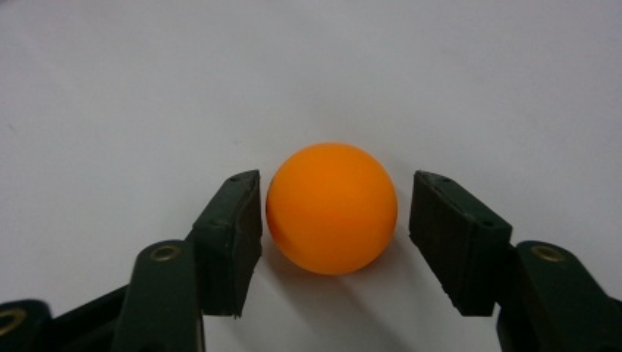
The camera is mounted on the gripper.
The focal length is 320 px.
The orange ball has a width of 3.4 cm.
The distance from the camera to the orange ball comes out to 7.8 cm.
